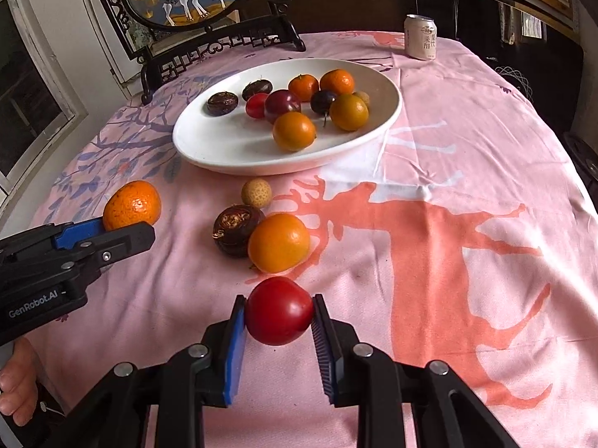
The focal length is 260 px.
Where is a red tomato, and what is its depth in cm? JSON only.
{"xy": [279, 307], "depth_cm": 10.3}
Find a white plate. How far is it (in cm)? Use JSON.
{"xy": [235, 144], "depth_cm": 25.6}
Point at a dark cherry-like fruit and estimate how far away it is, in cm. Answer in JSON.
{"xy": [281, 101], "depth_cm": 22.8}
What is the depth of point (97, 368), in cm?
14.7
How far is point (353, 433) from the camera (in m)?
0.100
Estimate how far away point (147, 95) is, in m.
0.465
